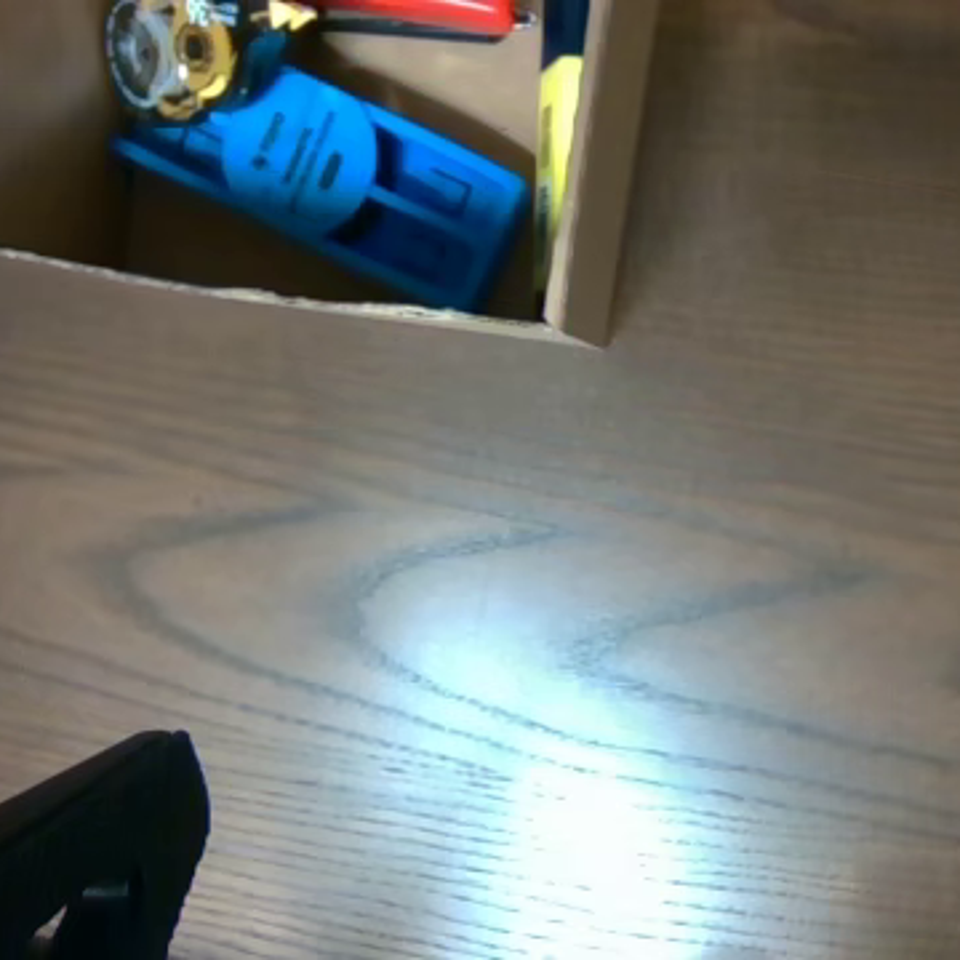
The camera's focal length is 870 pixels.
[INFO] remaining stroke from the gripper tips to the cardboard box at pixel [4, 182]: 20 cm
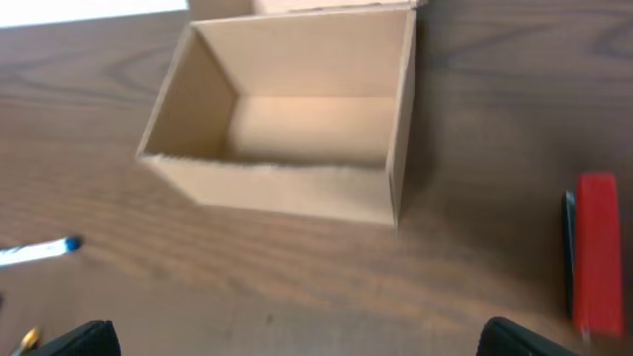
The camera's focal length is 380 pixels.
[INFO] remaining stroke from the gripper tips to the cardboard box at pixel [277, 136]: 31 cm
